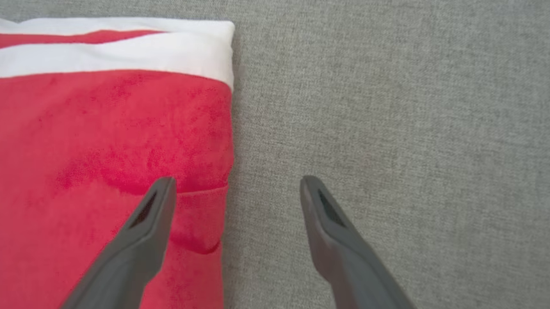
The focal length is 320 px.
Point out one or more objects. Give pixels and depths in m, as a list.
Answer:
- folded red garment (50,165): 0.118 m
- grey cushion (446,82): 0.137 m

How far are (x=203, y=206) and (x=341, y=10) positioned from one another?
110mm

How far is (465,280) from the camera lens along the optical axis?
125 mm

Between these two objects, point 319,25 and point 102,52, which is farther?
point 319,25

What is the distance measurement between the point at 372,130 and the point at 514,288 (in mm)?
78

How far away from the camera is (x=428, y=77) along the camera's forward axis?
0.138 metres

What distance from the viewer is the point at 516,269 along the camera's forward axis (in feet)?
0.404

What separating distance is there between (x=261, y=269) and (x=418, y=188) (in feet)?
0.238

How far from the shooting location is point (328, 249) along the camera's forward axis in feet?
0.264

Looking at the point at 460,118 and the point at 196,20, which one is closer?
the point at 460,118

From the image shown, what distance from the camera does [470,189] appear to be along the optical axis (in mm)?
129

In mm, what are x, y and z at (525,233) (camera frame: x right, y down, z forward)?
(94, 30, 125)

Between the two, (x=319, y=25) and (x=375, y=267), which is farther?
(x=319, y=25)

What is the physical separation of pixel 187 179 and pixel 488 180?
0.117 m

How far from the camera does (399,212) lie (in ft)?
0.429

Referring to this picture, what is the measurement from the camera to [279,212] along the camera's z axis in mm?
137

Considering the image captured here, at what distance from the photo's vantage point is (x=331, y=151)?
13.8 cm

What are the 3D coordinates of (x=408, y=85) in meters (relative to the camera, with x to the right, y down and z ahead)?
(0.056, -0.030, 0.139)
